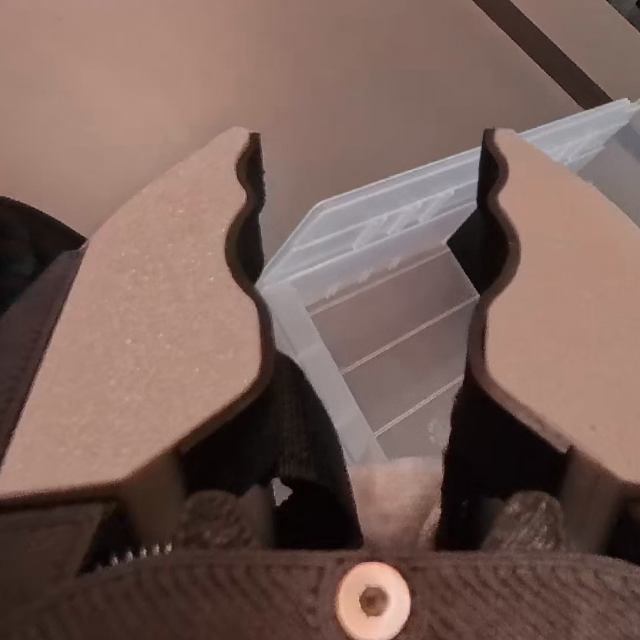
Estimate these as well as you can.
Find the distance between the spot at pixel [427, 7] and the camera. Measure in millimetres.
About 480 mm.
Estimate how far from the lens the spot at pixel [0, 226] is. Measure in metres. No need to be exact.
About 0.29 m.
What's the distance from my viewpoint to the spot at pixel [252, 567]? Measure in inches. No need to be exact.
About 2 in.
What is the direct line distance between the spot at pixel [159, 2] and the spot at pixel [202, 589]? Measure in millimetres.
About 409 mm.
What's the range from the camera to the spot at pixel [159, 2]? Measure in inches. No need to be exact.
About 15 in.
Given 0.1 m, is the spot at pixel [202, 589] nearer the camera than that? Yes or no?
Yes.
